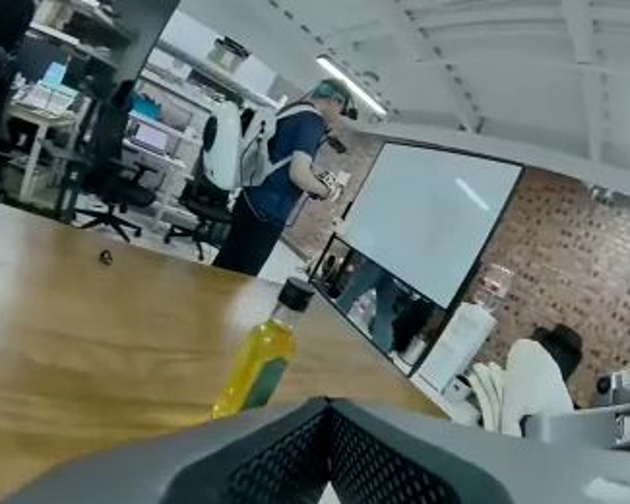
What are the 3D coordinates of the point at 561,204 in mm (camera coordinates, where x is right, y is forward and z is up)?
(2453, 2377, 492)

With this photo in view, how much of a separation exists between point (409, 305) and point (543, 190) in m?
1.869

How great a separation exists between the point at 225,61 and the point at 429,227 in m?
2.845

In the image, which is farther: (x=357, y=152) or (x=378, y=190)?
(x=357, y=152)

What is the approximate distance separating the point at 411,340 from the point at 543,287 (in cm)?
140.2

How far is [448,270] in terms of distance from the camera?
147.4cm

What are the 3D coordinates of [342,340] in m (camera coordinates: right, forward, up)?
(0.071, 0.756, -0.235)

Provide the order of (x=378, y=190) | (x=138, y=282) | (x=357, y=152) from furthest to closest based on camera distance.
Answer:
(x=357, y=152) > (x=378, y=190) > (x=138, y=282)

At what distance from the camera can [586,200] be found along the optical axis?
2198 millimetres

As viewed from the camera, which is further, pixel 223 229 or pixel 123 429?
pixel 223 229

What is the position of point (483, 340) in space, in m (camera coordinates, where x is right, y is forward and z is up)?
(1.589, 2.456, -0.834)

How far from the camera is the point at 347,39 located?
3012 mm

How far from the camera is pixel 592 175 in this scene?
86.13 inches

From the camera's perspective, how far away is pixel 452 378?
2426 millimetres

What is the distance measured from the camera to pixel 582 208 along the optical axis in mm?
2215

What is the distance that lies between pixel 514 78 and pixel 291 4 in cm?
249.9

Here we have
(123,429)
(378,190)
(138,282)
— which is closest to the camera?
(123,429)

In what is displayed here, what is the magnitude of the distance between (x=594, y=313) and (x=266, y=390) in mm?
3012

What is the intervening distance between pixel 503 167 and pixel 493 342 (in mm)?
1900

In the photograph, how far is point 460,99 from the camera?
292.7 centimetres

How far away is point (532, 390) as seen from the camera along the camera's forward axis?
187 mm

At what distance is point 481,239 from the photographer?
1377mm

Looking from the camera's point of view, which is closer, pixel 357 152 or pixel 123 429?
pixel 123 429
